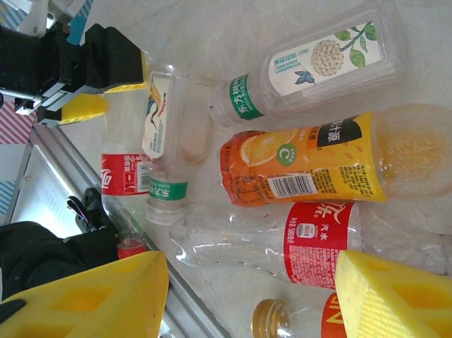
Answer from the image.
Q: As seen in the frame, on which horizontal side of the fingertips is the red-labelled bottle near (328, 244)? Return JSON.
A: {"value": "right"}
Q: Tell me if the orange bottle near (353, 162) is on the right or left side of the gripper as shown in the photo. Return JSON.
A: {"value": "right"}
Q: Image-space vertical direction needed to move the orange bottle near (353, 162) onto the red-labelled bottle near (328, 244): up or down? Return JSON.
A: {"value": "down"}
